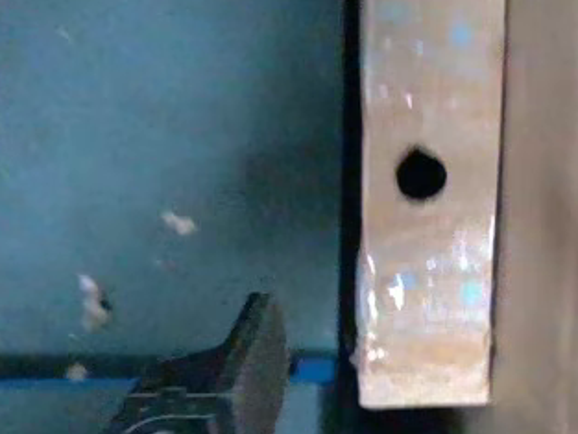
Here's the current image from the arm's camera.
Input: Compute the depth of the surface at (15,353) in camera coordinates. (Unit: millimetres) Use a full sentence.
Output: From the lens, the surface at (15,353) is about 305 millimeters away.
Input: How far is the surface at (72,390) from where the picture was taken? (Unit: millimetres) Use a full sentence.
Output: In camera coordinates, the surface at (72,390) has a depth of 302 millimeters.
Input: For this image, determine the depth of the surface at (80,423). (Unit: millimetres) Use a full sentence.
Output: The surface at (80,423) sits 301 millimeters from the camera.
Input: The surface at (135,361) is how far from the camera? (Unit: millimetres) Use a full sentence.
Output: The surface at (135,361) lies at roughly 302 millimeters from the camera.
